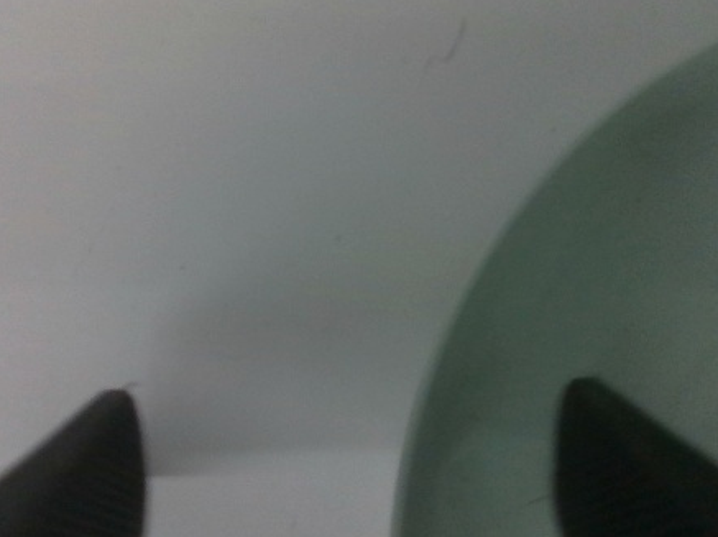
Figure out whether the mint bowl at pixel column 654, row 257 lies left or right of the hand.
right
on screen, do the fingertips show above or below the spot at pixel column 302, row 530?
above
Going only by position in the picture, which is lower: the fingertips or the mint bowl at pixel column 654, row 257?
the fingertips
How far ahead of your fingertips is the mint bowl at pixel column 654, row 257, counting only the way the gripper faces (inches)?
1.4 inches
